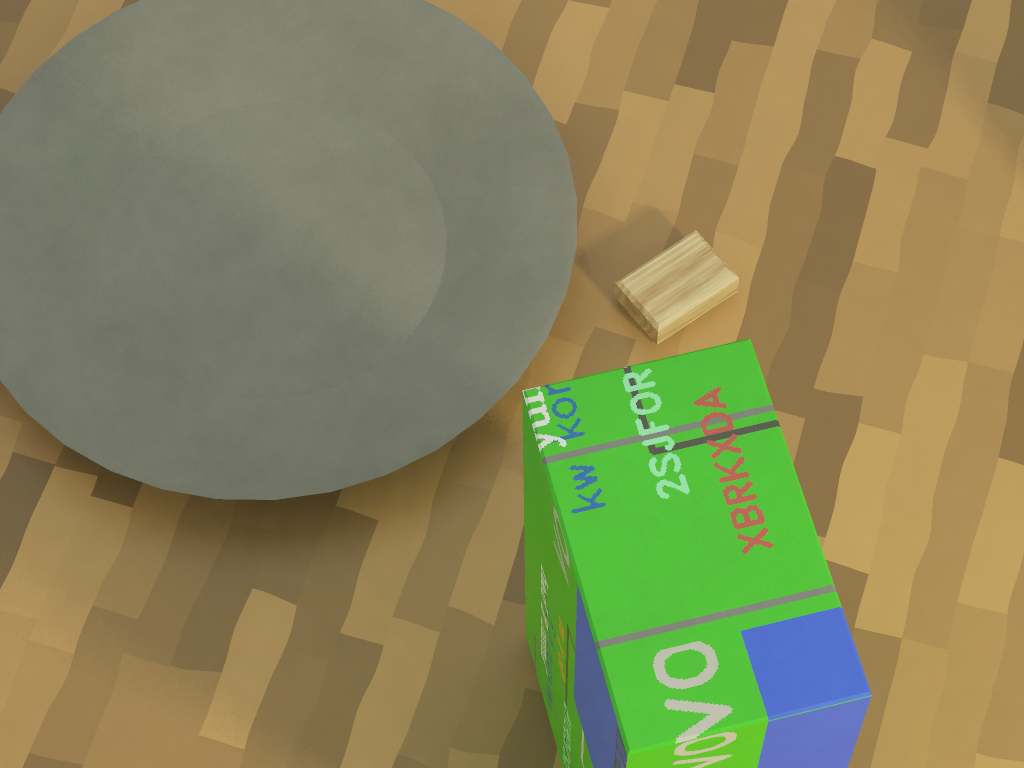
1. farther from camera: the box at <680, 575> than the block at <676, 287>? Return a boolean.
False
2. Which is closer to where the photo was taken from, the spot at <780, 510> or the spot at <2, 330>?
spot at <780, 510>
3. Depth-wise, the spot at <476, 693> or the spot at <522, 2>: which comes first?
spot at <476, 693>
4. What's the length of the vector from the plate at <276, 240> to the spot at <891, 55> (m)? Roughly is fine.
0.23
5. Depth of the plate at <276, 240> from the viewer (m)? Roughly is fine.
0.83
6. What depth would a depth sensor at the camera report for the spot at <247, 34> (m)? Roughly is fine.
0.85
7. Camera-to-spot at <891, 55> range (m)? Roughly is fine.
0.86
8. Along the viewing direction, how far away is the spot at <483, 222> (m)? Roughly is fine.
0.82
